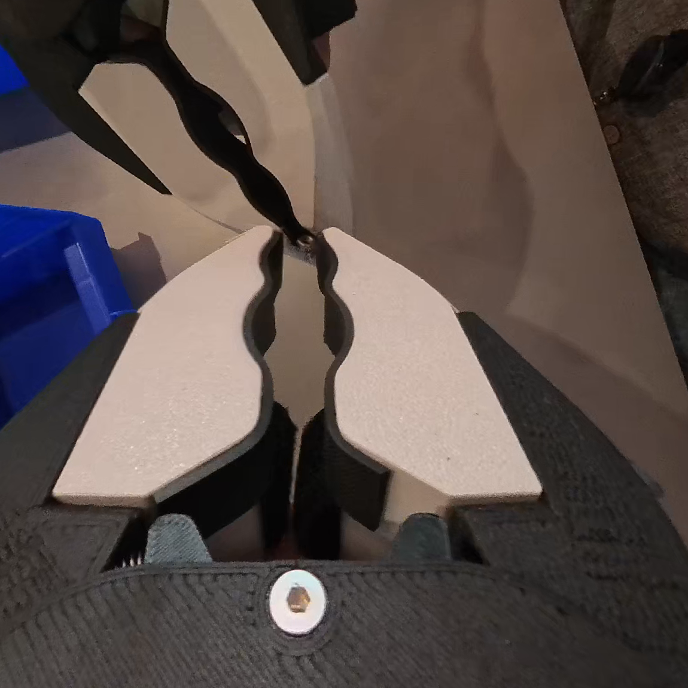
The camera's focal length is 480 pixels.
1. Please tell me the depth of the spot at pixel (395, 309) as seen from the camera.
0.097 meters
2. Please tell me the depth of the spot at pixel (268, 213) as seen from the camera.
0.139 meters
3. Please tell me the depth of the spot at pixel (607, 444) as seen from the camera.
0.076 meters
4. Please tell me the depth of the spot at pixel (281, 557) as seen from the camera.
0.314 meters
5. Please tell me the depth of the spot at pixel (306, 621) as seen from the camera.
0.058 meters
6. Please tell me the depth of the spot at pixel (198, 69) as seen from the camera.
0.114 meters
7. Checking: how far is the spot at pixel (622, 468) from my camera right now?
0.073 meters
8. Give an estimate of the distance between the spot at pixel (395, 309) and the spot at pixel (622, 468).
0.044 meters
